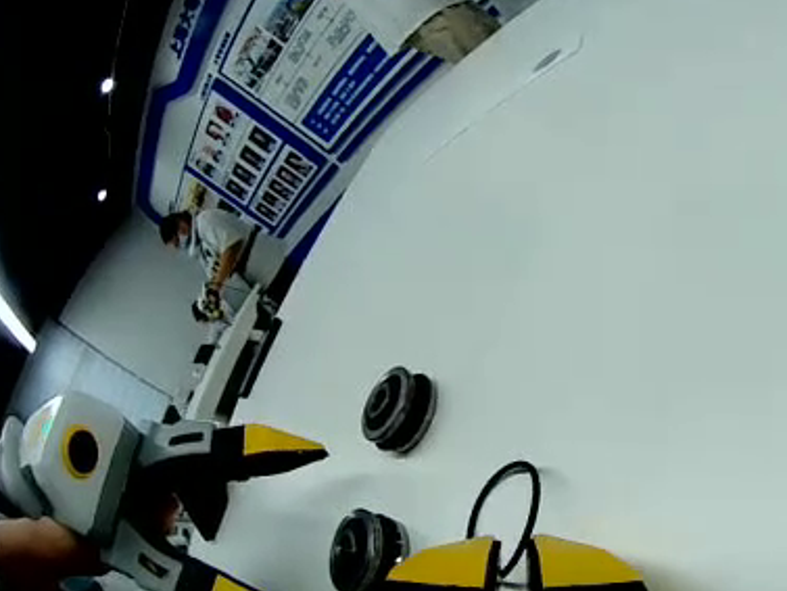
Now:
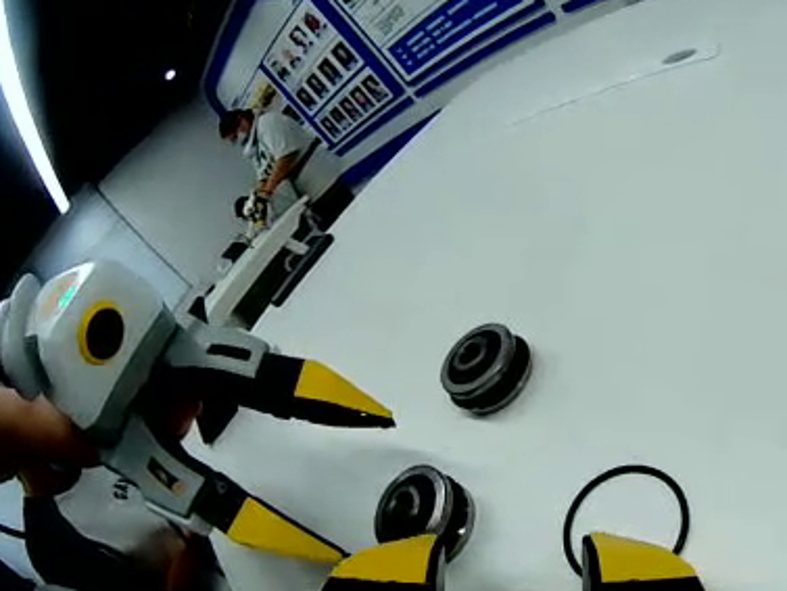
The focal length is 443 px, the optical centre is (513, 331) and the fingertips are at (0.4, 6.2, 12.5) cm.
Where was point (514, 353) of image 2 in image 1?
[414, 391]
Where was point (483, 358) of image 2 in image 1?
[388, 401]
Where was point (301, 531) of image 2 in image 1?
out of view
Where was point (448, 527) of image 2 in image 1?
[383, 559]
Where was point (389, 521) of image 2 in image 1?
[337, 565]
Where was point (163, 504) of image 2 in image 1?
[157, 590]
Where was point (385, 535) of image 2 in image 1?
[337, 579]
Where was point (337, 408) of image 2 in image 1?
[278, 454]
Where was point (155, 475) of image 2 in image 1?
[146, 567]
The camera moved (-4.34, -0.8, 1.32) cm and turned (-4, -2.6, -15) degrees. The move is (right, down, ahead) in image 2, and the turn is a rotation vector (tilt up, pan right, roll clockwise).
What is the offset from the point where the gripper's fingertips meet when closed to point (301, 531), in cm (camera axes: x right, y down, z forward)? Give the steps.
Same point in image 1: out of view, so can't triangulate
Depth by eye ≈ 14.4 cm
Right of the camera ≈ -8.1 cm
Down from the camera ≈ 7.7 cm
From the fingertips = (right, down, depth) − fingertips = (-8.1, 7.7, 14.4) − (0.4, 6.2, 12.5) = (-8.5, 1.5, 1.9) cm
If I closed now, would that point be between the fingertips? no
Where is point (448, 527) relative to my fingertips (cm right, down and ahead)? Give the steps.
Same point in image 1: (383, 559)
Lens distortion: too large to triangulate
Depth by eye ≈ 15.3 cm
Right of the camera ≈ -2.4 cm
Down from the camera ≈ 7.3 cm
From the fingertips = (right, down, depth) − fingertips = (-2.4, 7.3, 15.3) − (0.4, 6.2, 12.5) = (-2.8, 1.1, 2.8) cm
If I closed now, would that point be between the fingertips? no
